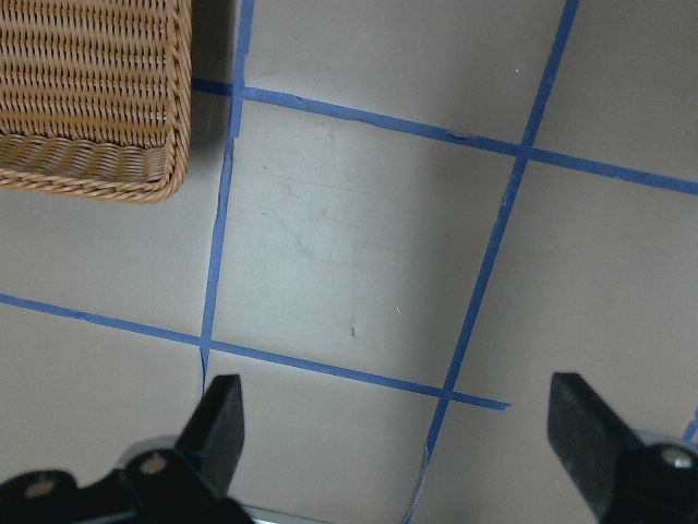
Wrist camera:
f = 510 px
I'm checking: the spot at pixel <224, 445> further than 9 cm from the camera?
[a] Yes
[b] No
[a] Yes
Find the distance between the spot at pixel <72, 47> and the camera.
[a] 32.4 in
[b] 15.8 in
[b] 15.8 in
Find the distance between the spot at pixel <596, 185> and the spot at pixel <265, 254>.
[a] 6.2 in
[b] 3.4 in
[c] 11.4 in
[c] 11.4 in
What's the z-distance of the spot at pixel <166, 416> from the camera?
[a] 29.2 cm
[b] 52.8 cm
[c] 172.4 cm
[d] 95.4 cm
[b] 52.8 cm
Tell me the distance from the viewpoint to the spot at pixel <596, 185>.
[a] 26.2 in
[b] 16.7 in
[b] 16.7 in
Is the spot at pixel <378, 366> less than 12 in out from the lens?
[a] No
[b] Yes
[a] No
